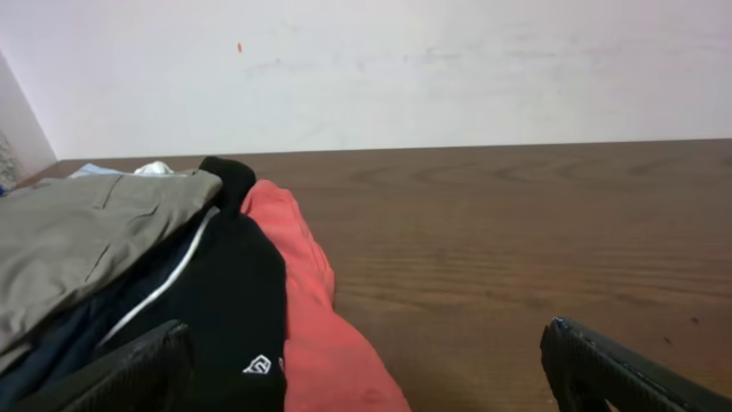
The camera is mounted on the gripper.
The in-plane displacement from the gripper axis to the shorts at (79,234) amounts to 0.269m left and 0.101m down.
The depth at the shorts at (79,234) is 0.341m.
